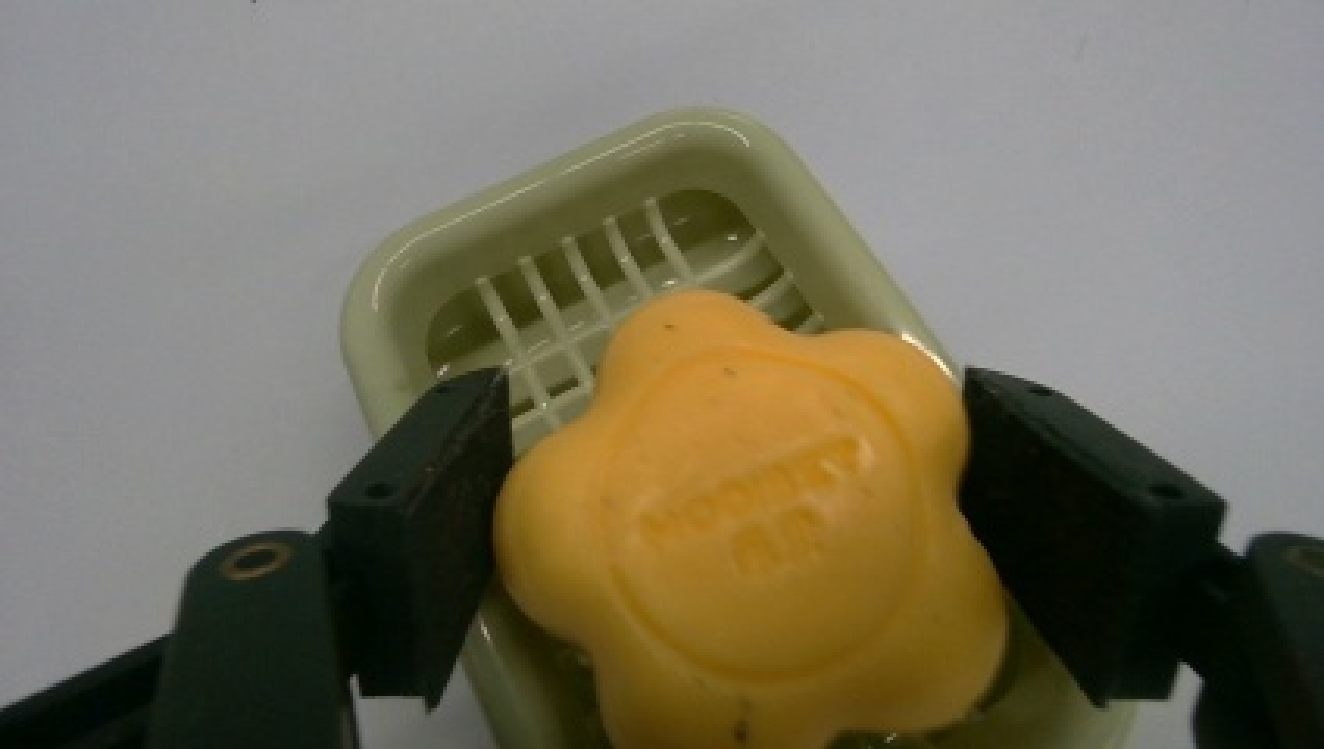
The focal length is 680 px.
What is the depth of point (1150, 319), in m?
0.142
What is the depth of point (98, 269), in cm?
14.8
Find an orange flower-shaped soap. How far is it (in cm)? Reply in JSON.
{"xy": [738, 544], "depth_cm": 6.7}
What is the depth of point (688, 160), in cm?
12.4
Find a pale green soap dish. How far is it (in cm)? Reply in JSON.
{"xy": [682, 207], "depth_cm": 13.1}
